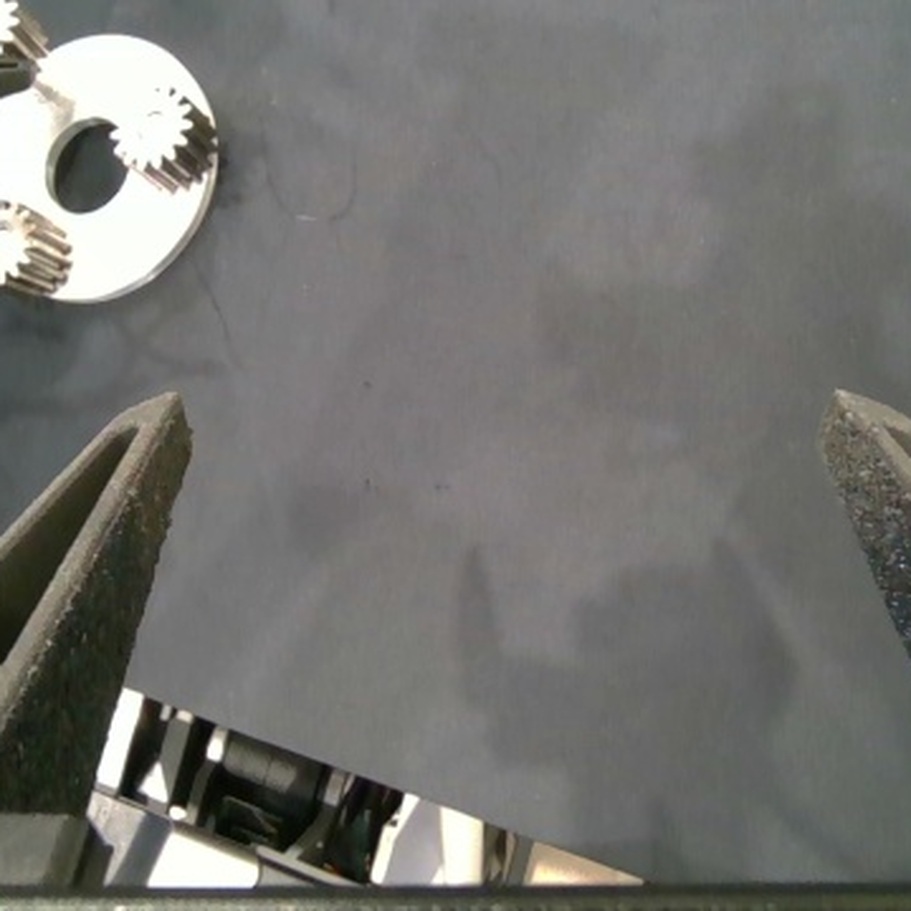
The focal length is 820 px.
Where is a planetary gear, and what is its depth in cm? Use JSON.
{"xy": [21, 254], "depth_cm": 39.3}
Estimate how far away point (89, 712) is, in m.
0.089
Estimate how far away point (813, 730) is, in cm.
31.7
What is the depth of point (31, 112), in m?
0.420
